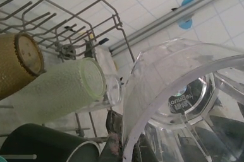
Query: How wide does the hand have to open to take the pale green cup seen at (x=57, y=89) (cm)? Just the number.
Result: 6.8
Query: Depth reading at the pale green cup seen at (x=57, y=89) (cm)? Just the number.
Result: 31.9
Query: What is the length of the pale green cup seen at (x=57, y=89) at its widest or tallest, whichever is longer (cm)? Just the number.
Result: 14.3
